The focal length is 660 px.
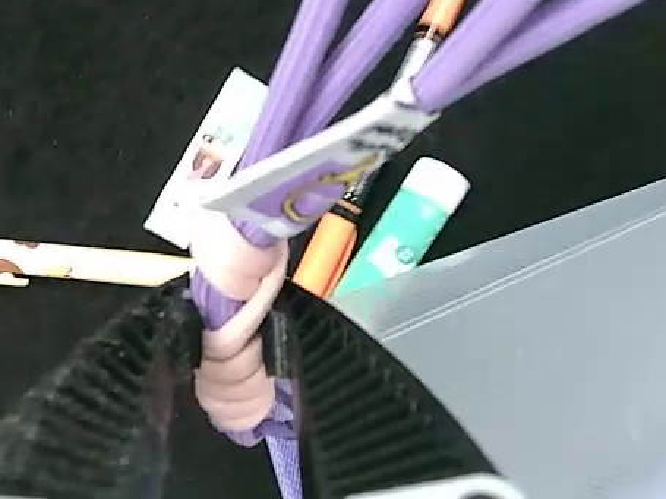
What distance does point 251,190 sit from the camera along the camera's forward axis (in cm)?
9.8

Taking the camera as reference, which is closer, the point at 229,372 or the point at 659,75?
the point at 229,372

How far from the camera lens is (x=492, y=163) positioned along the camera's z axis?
251 millimetres

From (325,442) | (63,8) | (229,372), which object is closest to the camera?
(325,442)

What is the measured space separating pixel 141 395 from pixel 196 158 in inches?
5.55

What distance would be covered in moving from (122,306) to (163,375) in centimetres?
13.7

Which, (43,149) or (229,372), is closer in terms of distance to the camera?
(229,372)

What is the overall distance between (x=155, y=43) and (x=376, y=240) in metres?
0.103

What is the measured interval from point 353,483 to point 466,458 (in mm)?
14

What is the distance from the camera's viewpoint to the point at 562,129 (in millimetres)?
255

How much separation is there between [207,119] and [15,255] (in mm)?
78

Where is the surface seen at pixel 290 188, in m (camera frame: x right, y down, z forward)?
(-0.006, -0.009, 0.099)

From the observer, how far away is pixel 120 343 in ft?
0.329

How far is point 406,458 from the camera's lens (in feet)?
0.289

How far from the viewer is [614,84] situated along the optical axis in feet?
0.842

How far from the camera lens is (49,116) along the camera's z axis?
216 millimetres

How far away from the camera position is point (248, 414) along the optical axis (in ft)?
0.432

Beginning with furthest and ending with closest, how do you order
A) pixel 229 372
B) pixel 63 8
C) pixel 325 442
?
1. pixel 63 8
2. pixel 229 372
3. pixel 325 442

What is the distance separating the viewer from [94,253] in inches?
8.51

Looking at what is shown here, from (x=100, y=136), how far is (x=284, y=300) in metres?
0.133

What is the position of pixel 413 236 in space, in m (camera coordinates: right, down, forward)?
(0.027, -0.005, 0.229)

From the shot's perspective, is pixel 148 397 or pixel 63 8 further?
pixel 63 8

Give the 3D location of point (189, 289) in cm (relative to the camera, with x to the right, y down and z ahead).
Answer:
(-2.5, 0.7, 11.6)
